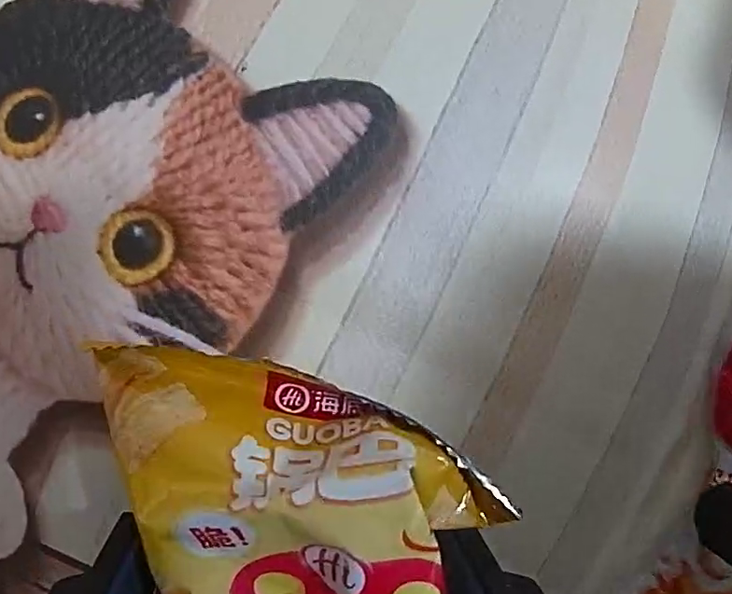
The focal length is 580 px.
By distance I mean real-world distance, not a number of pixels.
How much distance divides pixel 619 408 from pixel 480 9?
14.4cm

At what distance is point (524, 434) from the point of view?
0.18 m

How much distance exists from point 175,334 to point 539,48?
0.497ft

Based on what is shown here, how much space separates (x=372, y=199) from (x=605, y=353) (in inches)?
3.72

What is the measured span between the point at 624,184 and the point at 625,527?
12.5 centimetres

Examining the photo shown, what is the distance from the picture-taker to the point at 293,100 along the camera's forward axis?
6.38 inches

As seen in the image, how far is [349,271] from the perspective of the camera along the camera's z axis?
0.17m

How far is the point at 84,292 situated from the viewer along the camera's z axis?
15.0 cm

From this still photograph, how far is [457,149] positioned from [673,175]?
0.290 ft

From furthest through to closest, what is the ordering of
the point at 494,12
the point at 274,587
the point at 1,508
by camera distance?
the point at 494,12, the point at 1,508, the point at 274,587

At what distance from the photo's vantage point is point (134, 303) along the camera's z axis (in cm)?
15.4

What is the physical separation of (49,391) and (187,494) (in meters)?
0.09

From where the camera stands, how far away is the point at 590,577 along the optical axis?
0.19m

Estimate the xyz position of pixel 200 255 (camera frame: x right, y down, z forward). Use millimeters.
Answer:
(-47, -12, 158)

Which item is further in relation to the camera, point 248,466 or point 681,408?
point 681,408

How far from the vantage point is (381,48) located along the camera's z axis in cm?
16.7

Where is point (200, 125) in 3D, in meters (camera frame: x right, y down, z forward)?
(-0.047, -0.051, 0.157)

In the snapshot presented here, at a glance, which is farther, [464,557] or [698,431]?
[698,431]

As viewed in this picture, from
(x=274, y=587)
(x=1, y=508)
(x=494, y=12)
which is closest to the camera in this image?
(x=274, y=587)

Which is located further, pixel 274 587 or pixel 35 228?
pixel 35 228

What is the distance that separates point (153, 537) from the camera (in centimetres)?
8.4

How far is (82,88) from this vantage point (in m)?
0.15

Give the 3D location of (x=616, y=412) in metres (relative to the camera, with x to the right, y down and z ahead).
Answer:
(0.090, 0.038, 0.186)
